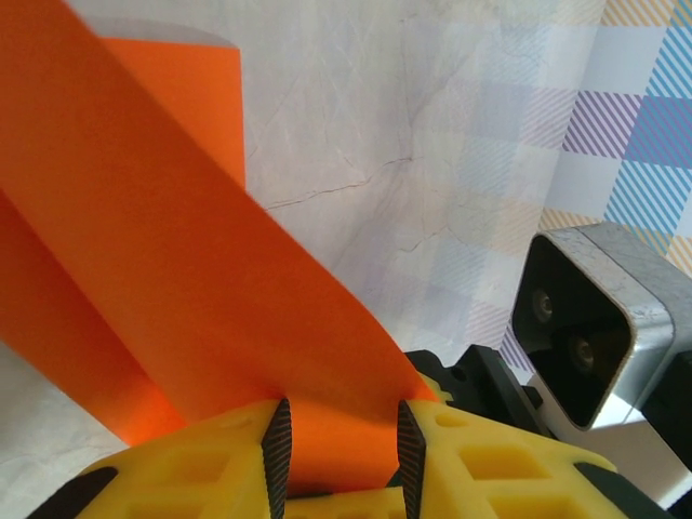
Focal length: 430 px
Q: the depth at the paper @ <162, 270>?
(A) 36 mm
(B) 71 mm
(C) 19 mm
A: B
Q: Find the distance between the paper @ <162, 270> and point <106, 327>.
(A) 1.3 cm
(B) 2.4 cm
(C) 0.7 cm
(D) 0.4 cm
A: B
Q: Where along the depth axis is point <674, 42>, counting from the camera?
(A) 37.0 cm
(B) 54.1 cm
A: B
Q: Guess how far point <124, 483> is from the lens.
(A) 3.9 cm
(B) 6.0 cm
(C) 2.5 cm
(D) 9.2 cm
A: B
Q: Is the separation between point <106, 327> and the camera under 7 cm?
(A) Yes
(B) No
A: B
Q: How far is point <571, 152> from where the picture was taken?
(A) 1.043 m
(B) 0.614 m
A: B
